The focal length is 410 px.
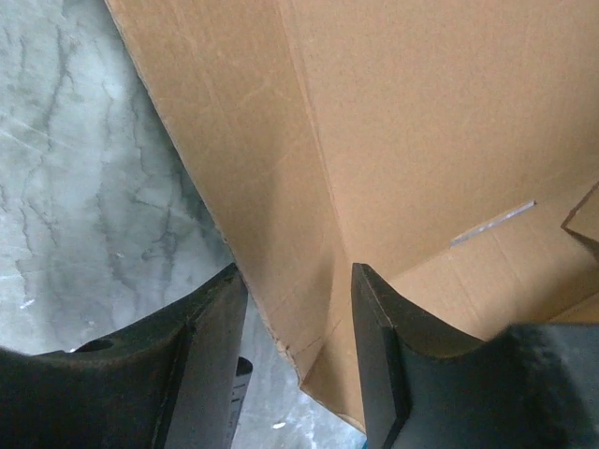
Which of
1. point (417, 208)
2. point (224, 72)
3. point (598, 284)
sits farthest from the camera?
point (598, 284)

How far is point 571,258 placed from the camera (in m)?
0.219

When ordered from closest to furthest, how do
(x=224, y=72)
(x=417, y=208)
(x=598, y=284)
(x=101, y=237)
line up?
1. (x=224, y=72)
2. (x=101, y=237)
3. (x=417, y=208)
4. (x=598, y=284)

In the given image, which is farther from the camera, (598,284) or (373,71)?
(598,284)

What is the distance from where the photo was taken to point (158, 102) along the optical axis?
0.341 feet

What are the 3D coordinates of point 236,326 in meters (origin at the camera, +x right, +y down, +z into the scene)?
(-0.019, 0.031, 0.125)

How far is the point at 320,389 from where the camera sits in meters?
0.183

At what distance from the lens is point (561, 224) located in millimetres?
225

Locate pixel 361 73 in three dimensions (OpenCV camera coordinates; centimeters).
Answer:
(2.3, -5.5, 14.6)

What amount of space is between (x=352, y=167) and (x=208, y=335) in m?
0.097

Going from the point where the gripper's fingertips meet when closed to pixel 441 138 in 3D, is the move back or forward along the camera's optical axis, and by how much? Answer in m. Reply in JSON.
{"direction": "forward", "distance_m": 0.027}

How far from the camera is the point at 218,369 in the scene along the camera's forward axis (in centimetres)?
10.3

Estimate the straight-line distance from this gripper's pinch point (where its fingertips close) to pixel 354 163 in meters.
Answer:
0.051

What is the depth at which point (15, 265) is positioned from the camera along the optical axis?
0.121 meters

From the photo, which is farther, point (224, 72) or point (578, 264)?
point (578, 264)

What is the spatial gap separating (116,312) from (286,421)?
0.416ft

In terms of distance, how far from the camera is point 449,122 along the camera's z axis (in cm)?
17.3

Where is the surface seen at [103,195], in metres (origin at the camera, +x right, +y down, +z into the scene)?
(-0.061, -0.009, 0.128)

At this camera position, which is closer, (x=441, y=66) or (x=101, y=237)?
(x=101, y=237)

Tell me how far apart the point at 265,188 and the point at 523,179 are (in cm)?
15.3

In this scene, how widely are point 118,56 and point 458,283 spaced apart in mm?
184

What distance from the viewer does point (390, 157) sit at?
0.170 meters

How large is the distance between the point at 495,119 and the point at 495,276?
0.275 ft

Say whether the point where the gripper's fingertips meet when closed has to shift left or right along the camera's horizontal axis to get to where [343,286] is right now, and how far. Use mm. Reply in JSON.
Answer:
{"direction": "right", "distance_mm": 21}

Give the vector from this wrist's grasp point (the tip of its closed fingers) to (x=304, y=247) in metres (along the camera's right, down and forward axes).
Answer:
(0.002, -0.009, 0.011)

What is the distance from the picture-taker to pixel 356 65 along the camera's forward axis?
14.3 cm

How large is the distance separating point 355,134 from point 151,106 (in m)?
0.075
